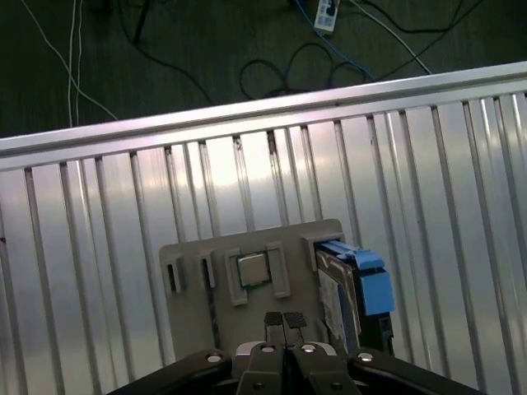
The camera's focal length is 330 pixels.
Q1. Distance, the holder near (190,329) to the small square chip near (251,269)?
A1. 9.6 centimetres.

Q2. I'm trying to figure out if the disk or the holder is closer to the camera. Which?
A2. The disk.

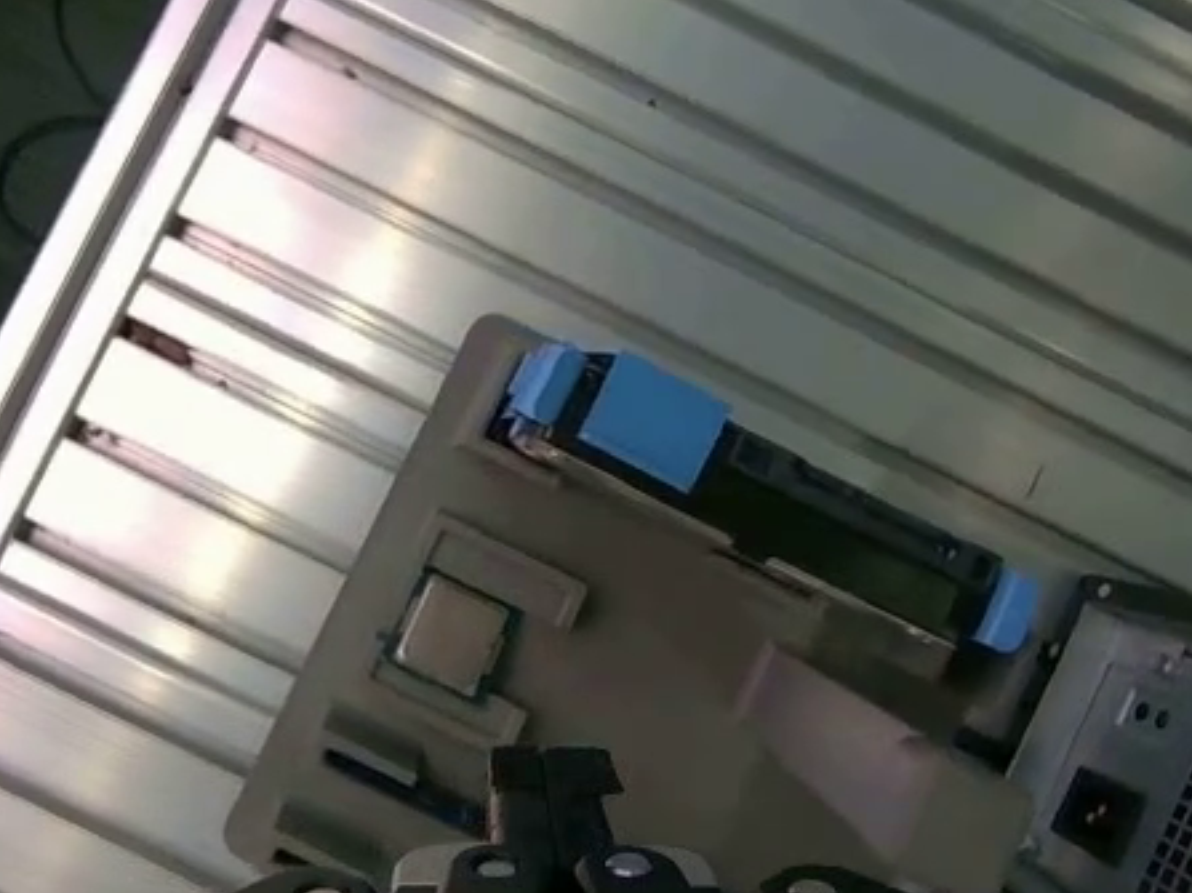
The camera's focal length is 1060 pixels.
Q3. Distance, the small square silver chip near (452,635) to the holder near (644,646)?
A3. 6.7 centimetres.

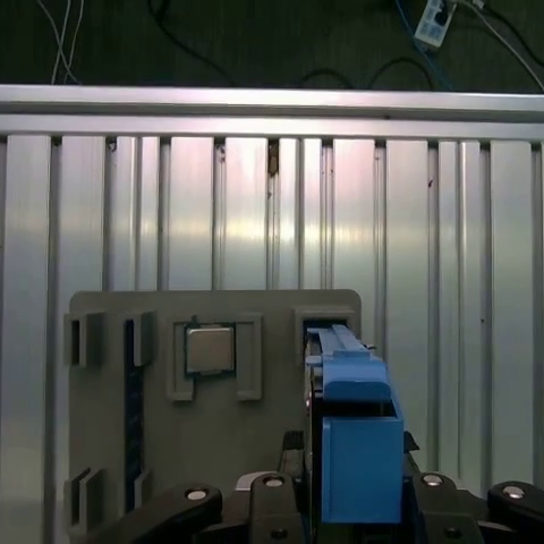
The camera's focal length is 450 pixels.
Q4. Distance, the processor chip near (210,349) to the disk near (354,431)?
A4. 21.4 centimetres.

